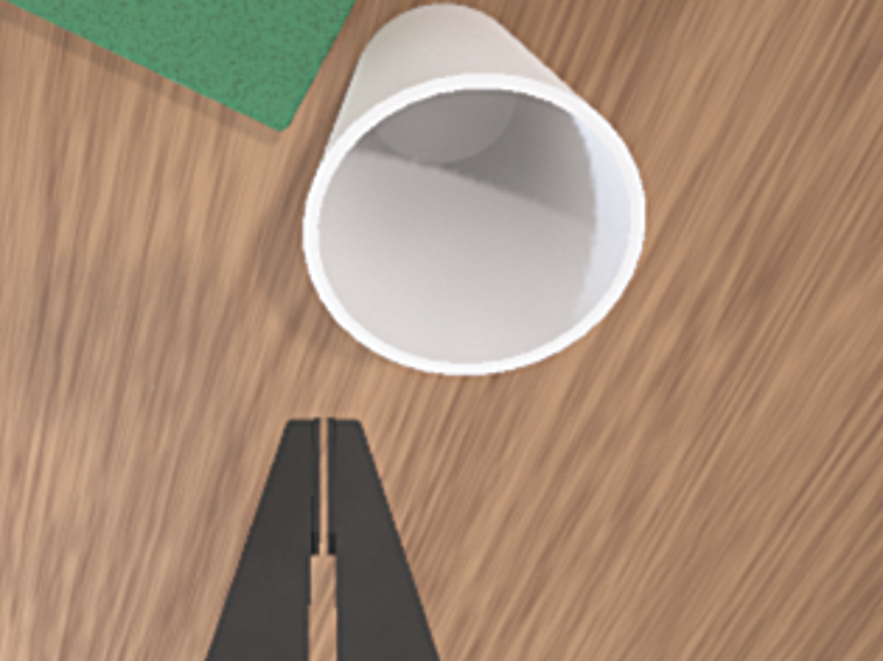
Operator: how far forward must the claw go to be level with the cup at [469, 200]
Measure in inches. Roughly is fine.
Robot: The cup at [469, 200] is 6 inches ahead.
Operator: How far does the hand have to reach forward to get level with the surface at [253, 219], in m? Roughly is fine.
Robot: Approximately 0.18 meters.
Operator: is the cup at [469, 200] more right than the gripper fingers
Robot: yes
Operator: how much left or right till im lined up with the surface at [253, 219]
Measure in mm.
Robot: About 24 millimeters to the left.
